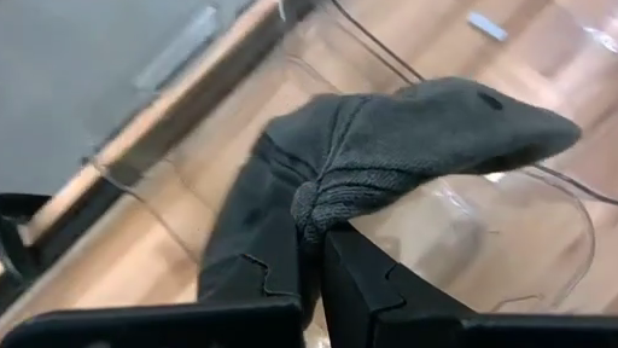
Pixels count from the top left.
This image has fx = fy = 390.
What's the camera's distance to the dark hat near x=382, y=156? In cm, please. 9.6 centimeters or so.
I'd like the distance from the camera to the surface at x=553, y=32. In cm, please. About 31.8 centimeters from the camera.
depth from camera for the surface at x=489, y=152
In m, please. I'd estimate 0.103 meters.
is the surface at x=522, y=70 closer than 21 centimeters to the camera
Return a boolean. False
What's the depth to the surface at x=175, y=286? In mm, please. Depth: 312 millimeters.
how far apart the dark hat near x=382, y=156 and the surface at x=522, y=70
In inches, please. Around 10.9 inches, point to point.
